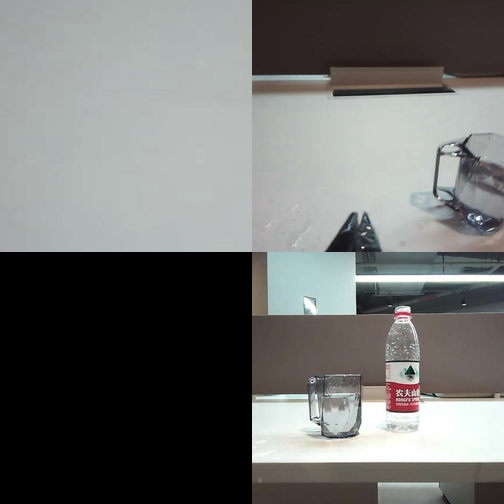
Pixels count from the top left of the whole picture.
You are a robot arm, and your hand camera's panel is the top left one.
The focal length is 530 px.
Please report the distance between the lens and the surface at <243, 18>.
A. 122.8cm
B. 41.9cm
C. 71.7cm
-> B. 41.9cm
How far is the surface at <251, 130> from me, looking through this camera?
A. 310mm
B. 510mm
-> A. 310mm
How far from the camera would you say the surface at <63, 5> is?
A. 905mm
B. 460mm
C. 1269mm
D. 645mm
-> B. 460mm
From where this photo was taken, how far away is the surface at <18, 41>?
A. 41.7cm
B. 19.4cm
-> A. 41.7cm
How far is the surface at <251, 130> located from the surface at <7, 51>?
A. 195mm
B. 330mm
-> A. 195mm
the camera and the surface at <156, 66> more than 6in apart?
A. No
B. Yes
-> B. Yes
